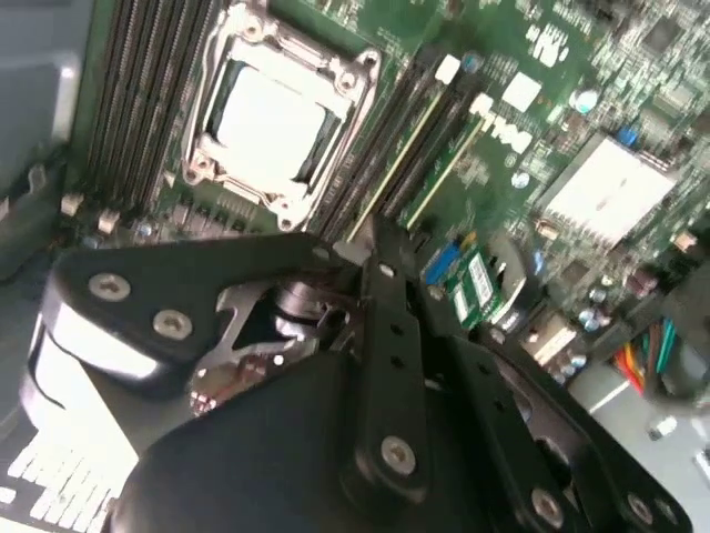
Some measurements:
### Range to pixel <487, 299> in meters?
0.186 m

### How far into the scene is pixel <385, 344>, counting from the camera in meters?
0.089 m

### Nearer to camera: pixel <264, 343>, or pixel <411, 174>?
pixel <264, 343>

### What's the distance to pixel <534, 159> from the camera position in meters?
0.215 m

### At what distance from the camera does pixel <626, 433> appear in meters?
0.237 m

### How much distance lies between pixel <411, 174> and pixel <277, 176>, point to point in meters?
0.067 m

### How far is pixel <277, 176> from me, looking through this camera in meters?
0.223 m

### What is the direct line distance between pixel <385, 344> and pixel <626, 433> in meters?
0.219 m

